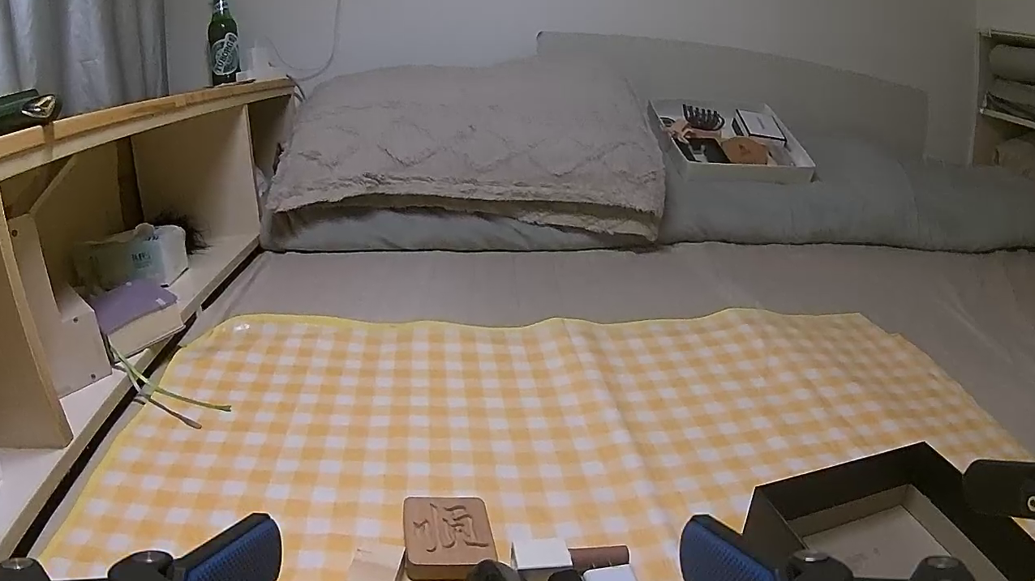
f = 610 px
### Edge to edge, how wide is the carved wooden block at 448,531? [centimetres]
~6.6 cm.

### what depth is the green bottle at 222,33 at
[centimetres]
~114.8 cm.

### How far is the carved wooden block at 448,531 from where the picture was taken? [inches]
~17.5 in.

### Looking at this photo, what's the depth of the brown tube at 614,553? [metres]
~0.434 m.

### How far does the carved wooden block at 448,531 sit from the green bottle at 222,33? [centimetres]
~129.2 cm.

